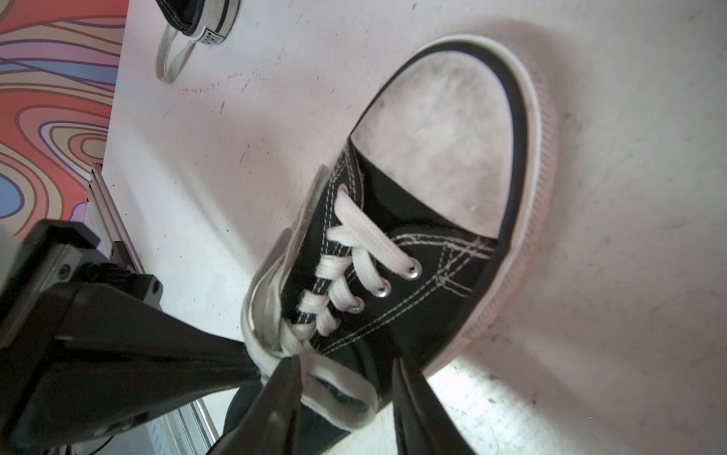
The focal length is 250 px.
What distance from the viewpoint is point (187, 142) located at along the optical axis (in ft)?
0.87

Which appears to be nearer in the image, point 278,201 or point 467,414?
point 467,414

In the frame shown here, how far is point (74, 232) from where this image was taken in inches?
4.83

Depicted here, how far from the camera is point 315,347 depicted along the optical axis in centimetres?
12.1

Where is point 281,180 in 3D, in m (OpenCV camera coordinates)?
(-0.050, -0.031, 0.181)

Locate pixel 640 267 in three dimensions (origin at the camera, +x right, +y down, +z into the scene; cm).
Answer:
(9.5, 1.2, 8.3)

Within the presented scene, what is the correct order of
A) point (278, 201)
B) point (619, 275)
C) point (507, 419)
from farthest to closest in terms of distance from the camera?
point (278, 201) → point (507, 419) → point (619, 275)

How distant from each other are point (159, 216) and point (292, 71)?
0.801ft

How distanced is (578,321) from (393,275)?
6.8cm

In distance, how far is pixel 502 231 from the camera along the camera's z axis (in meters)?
0.08

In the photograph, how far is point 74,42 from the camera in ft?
1.27

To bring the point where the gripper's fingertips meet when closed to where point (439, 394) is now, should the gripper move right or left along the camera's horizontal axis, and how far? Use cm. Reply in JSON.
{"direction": "right", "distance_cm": 4.2}

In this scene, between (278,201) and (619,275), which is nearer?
(619,275)

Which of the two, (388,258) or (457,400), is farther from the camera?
(457,400)

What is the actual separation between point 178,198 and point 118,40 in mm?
352

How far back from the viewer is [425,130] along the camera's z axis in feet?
0.29

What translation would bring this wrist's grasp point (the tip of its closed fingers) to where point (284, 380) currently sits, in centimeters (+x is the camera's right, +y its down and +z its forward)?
(-2.2, -0.6, -1.5)

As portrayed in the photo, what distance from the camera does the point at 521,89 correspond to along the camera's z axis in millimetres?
72

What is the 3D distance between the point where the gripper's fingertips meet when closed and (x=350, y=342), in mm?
22

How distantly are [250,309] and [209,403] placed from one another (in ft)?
0.60

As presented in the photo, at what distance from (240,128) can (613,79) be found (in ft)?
0.73

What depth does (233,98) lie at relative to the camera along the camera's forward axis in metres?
0.22

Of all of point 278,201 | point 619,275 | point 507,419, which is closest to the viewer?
point 619,275

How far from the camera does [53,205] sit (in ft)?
1.51

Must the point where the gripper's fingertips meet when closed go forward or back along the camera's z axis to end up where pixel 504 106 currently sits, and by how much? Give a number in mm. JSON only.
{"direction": "back", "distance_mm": 21}

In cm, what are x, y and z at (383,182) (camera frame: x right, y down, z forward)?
(1.2, -1.6, 9.8)

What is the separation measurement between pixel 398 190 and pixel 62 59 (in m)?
0.59
